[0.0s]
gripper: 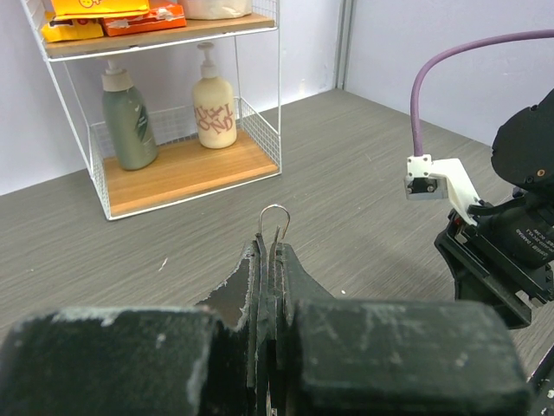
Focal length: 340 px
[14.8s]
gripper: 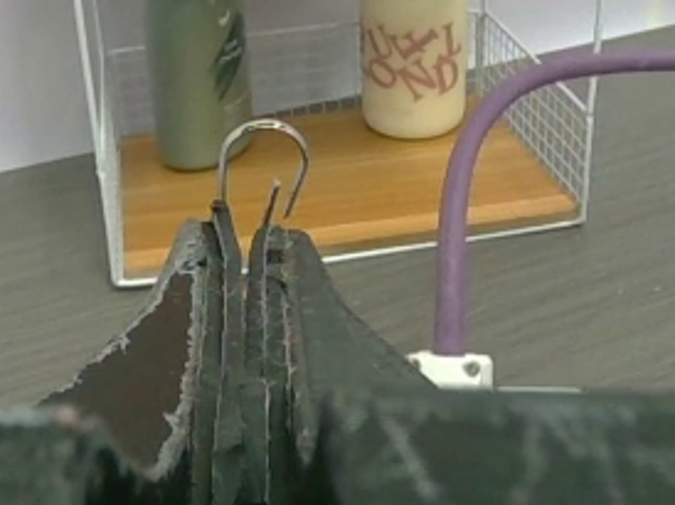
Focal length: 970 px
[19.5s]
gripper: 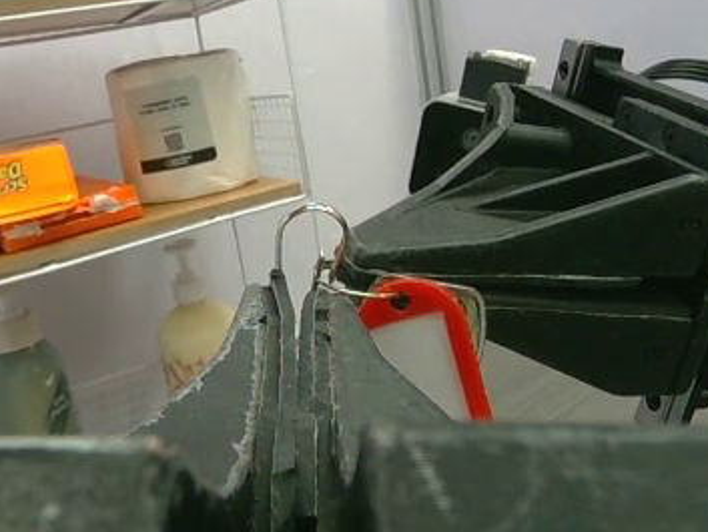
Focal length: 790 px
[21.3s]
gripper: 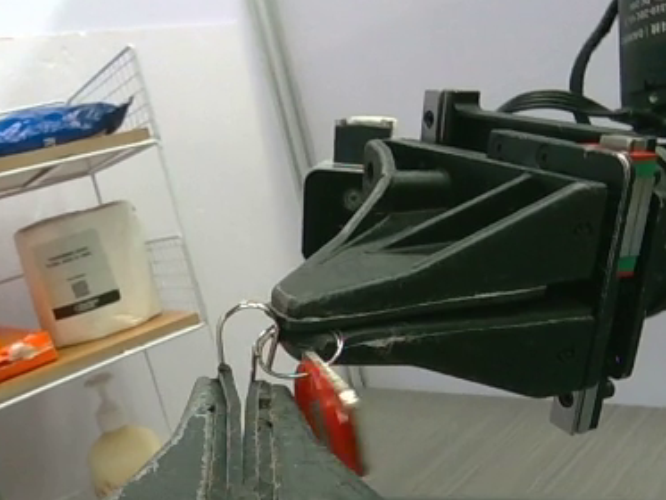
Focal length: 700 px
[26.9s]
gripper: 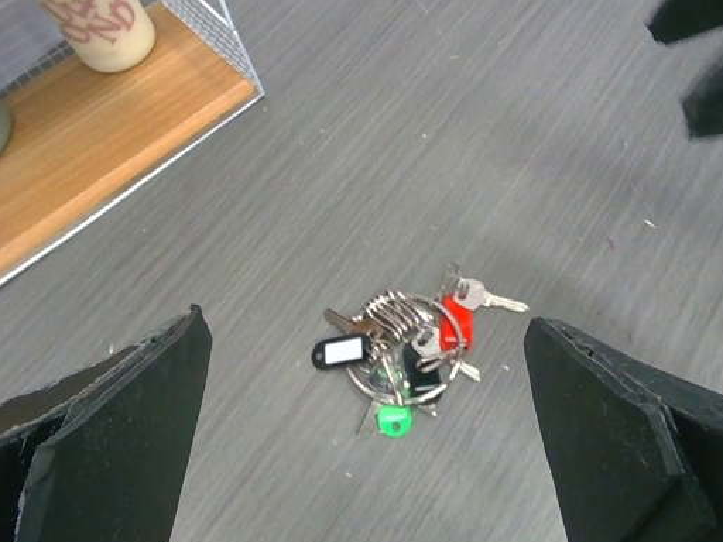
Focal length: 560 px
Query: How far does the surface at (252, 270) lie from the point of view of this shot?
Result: 43.9 centimetres
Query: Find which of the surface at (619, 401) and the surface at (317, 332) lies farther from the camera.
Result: the surface at (317, 332)
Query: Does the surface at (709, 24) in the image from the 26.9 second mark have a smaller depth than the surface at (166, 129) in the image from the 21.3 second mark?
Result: yep
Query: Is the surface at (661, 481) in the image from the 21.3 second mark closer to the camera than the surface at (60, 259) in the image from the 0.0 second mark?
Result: nope
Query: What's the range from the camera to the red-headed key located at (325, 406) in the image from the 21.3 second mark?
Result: 13.4 centimetres
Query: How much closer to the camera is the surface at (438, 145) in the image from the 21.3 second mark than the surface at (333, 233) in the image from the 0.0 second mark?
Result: 26.6 centimetres
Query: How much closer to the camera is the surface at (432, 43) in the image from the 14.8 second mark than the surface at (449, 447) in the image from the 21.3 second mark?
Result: 13.3 centimetres
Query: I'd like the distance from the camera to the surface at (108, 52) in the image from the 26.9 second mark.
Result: 52.1 centimetres
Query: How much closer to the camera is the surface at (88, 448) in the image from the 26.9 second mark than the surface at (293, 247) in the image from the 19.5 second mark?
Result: 85.4 centimetres
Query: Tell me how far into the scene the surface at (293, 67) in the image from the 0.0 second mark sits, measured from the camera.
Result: 86.8 centimetres
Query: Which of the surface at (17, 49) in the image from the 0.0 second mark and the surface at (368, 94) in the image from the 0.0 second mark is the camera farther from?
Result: the surface at (368, 94) in the image from the 0.0 second mark
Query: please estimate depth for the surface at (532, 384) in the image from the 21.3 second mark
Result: 17.1 centimetres
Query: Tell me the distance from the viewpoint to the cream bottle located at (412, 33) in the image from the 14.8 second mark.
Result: 66.0 centimetres
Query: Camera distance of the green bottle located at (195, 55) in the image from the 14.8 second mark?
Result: 62.9 centimetres
